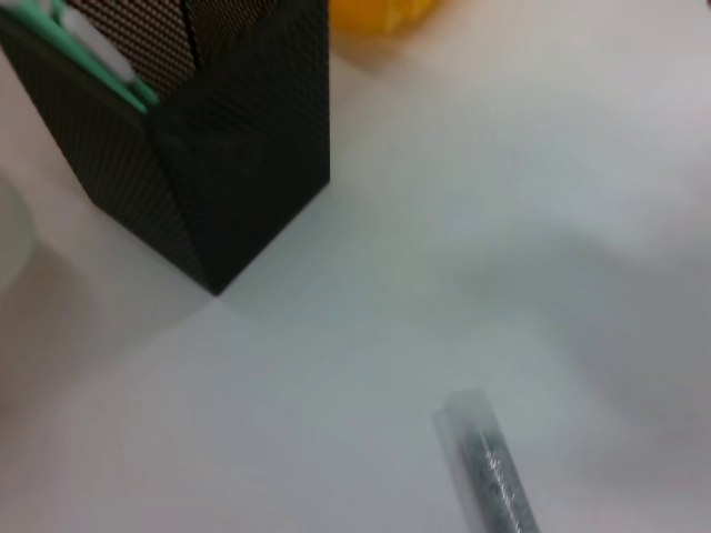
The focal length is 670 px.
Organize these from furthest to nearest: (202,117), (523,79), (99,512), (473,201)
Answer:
(523,79), (473,201), (99,512), (202,117)

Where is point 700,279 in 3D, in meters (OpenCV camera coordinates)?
(0.138, 0.004, 0.268)

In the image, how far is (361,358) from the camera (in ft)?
0.826

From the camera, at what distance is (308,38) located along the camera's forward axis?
0.670ft

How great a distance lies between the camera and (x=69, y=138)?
0.748 feet

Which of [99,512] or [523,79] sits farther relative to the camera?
[523,79]

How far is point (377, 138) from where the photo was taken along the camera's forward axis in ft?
0.976

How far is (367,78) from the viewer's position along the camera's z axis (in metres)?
0.313

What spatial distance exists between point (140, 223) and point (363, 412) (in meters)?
0.107

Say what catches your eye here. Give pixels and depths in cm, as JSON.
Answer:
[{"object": "pen holder", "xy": [223, 146], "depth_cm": 20.1}]

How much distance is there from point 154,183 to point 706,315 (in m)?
0.207

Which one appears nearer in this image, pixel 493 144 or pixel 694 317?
pixel 694 317

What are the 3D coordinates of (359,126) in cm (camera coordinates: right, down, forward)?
(0.5, -6.4, 30.1)

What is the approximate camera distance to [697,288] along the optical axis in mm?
266

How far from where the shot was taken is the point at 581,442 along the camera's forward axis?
239 millimetres

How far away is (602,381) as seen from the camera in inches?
9.79

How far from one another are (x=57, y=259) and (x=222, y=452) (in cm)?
10.4

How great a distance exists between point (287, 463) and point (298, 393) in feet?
0.081
